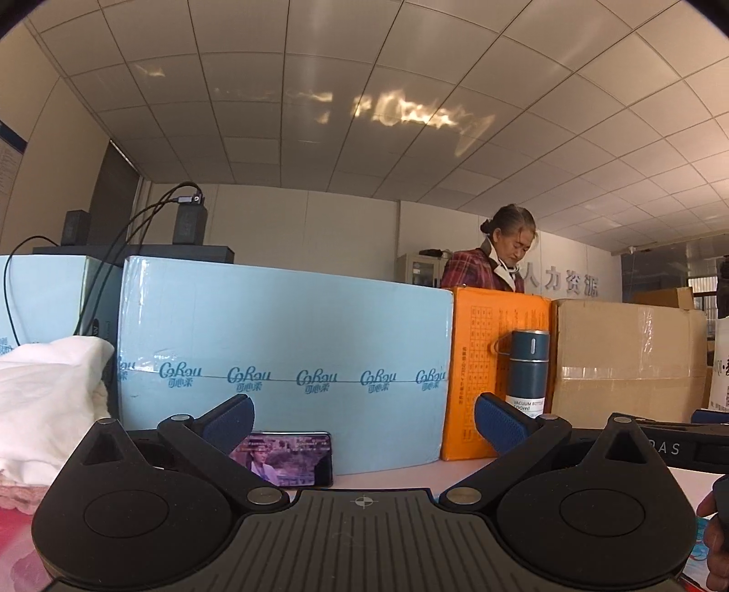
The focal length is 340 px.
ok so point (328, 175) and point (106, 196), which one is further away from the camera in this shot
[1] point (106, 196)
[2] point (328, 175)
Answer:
[2] point (328, 175)
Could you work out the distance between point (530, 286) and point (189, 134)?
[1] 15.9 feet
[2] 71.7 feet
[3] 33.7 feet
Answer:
[1] 15.9 feet
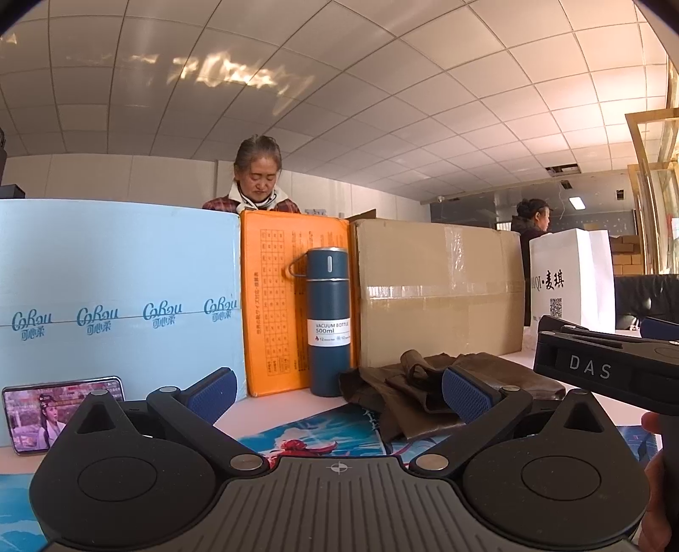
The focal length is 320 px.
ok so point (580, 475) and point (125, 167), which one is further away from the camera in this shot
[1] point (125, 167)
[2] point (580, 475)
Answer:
[1] point (125, 167)
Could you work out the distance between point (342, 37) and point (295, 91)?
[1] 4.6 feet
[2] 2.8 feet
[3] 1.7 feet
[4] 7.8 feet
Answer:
[2] 2.8 feet
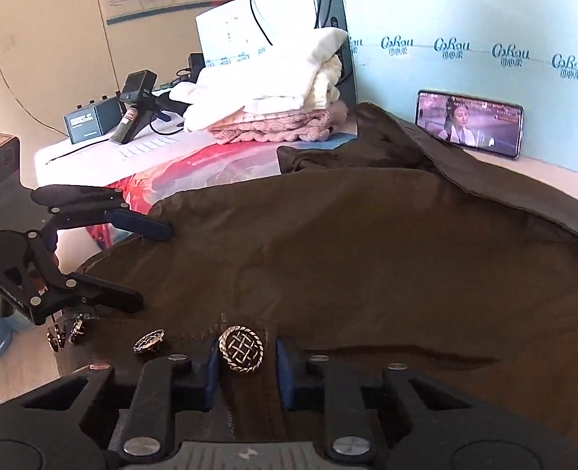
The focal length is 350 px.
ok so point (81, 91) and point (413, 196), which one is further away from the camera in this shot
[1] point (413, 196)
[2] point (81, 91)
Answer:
[2] point (81, 91)
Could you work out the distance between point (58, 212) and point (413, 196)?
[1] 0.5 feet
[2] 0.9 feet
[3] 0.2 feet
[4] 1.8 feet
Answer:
[2] 0.9 feet
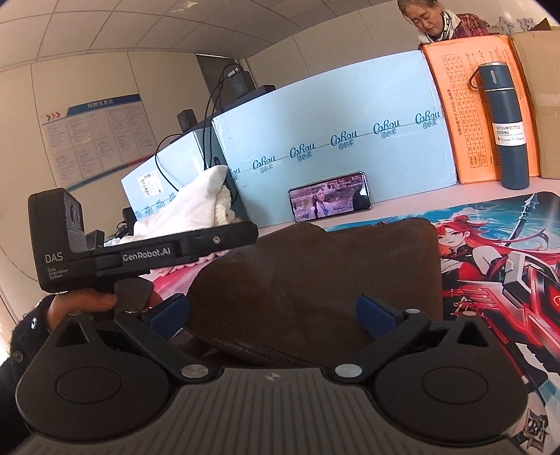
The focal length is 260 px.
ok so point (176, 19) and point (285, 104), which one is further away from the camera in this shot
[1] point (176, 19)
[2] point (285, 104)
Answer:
[1] point (176, 19)
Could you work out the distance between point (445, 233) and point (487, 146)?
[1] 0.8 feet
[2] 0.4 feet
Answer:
[1] 0.8 feet
